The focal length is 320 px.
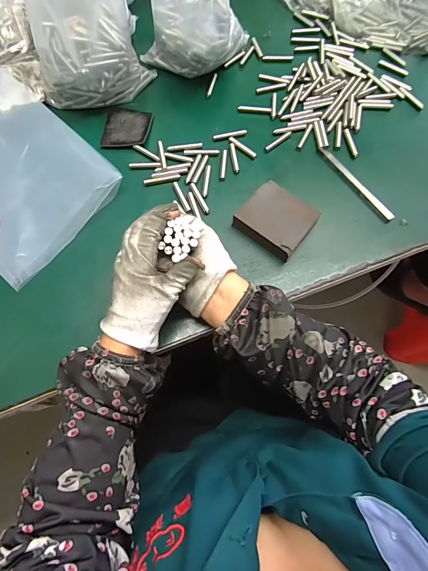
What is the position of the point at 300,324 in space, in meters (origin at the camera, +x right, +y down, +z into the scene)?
(0.085, 0.037, 0.321)

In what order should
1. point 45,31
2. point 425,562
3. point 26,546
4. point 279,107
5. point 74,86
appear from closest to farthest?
point 425,562
point 26,546
point 45,31
point 74,86
point 279,107

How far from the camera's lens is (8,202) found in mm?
401

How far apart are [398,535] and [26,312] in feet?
1.237

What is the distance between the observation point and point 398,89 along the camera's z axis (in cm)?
47.2

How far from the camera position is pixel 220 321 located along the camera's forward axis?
32.5 cm

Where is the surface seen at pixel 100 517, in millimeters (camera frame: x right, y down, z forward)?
(-93, 188, 280)

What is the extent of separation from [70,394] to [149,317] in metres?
0.096

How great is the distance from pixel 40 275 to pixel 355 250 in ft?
1.249

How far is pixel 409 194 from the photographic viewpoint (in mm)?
424

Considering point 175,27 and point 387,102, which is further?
point 387,102

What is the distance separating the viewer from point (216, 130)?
45.3 cm

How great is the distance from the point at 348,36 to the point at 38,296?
0.627 meters

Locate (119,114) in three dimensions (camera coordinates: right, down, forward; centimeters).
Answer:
(-14.1, -25.6, 45.7)

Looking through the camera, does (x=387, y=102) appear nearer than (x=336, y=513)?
No

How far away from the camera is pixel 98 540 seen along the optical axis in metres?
0.271

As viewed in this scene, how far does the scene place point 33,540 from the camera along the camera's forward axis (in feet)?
0.842

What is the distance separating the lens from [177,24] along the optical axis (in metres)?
0.392

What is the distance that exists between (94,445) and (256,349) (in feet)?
0.529

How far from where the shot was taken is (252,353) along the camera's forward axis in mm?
305

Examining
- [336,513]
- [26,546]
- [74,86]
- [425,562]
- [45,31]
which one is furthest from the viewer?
[74,86]

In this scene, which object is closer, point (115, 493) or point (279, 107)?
point (115, 493)

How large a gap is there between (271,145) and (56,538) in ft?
1.542
